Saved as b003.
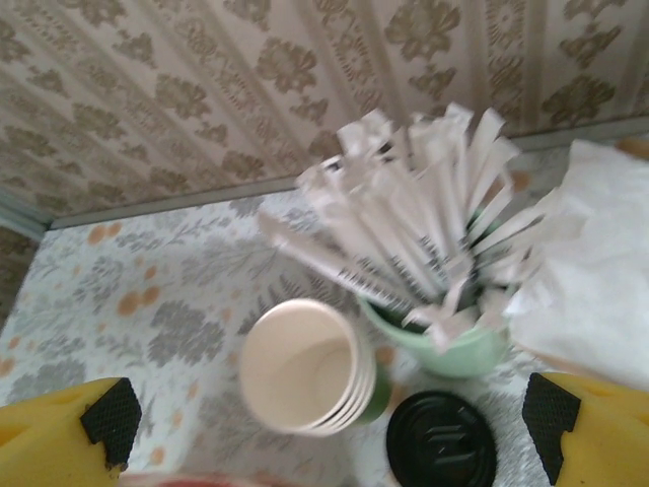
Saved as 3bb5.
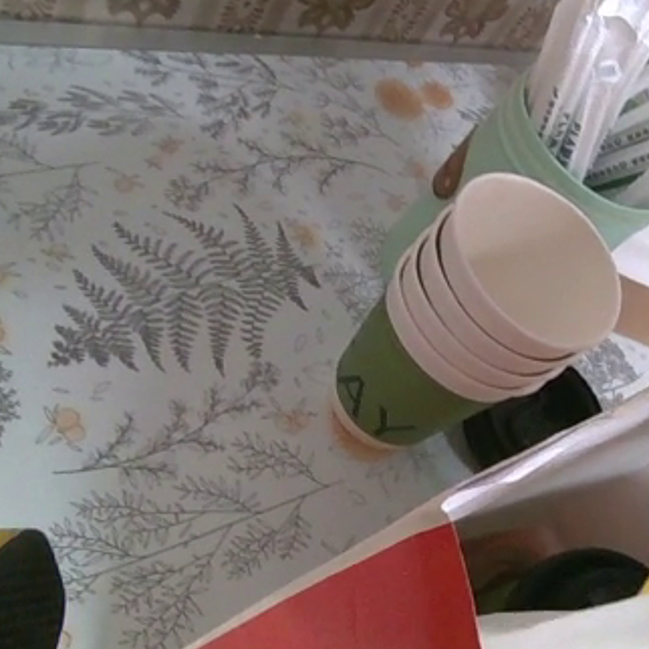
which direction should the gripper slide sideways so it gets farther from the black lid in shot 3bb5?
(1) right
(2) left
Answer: 2
